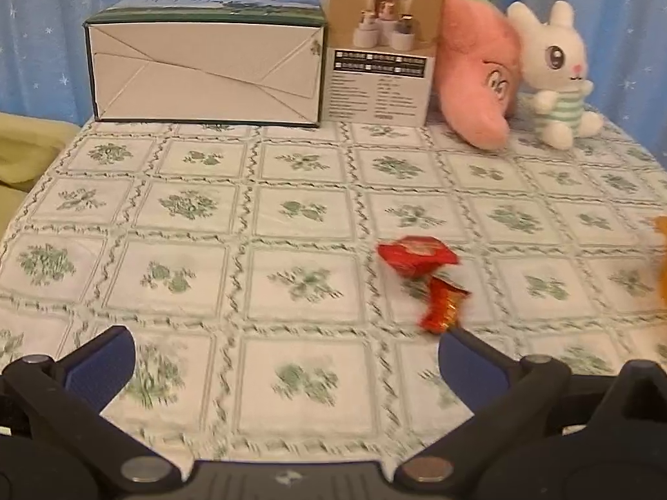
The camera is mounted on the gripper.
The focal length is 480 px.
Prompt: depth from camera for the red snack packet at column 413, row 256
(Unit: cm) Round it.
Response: 33cm

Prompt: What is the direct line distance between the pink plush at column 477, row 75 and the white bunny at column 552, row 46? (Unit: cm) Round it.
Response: 11cm

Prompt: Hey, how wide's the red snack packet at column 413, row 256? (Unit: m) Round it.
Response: 0.03m

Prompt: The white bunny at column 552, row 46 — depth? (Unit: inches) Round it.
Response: 20in

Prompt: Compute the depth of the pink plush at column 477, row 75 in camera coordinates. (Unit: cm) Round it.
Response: 55cm

